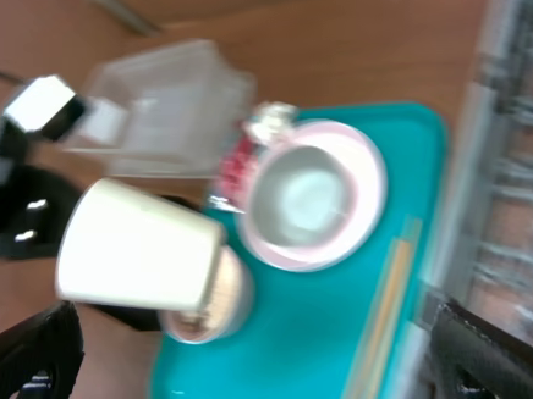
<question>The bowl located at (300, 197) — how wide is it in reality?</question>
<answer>11.3 cm</answer>
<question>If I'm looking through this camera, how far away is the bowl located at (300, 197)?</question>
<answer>48.5 cm</answer>
